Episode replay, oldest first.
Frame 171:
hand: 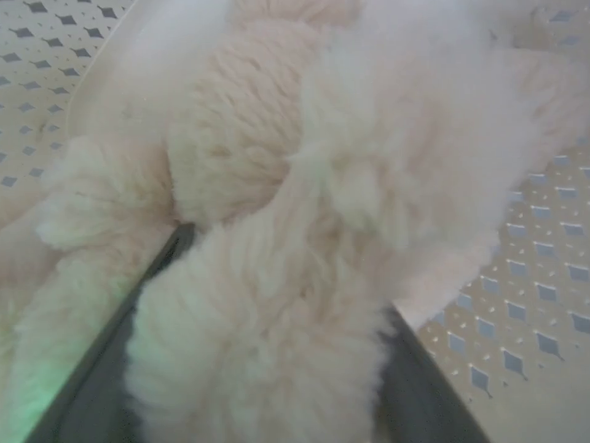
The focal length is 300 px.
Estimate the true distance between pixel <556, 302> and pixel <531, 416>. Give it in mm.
42 mm
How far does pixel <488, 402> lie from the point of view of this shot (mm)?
115 mm
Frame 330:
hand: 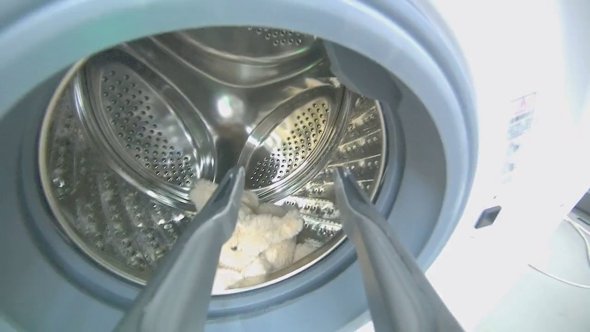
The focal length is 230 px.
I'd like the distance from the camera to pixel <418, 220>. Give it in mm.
206 mm
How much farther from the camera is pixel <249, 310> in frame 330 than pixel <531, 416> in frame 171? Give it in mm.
165 mm
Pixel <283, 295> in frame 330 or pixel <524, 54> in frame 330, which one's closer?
pixel <524, 54> in frame 330
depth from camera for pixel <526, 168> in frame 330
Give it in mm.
151 mm
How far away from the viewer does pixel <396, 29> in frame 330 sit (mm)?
87 mm
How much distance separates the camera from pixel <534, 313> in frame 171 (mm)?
123 mm
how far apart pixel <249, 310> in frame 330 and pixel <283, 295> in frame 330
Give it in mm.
45 mm
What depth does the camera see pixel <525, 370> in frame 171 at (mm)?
114 mm
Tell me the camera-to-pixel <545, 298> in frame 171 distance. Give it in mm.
123 mm
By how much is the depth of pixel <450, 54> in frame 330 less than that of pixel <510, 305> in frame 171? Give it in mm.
34 mm
